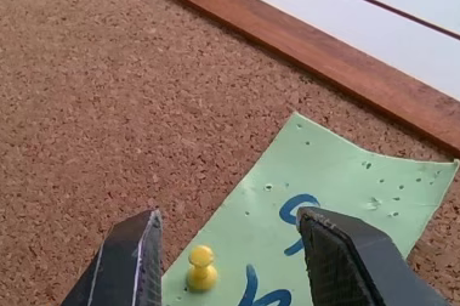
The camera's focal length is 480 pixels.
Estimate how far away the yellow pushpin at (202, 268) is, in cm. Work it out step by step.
True size: about 1.3 cm
Edge pixels: (202, 245), (202, 292)
Apparent size = 292 - 245 = 47 px
Distance from the camera = focal length * true size / apparent size = 480 * 1.3 / 47 = 13.3 cm
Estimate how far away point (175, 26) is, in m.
0.19
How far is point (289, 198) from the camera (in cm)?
14.0
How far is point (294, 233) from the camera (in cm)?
13.4
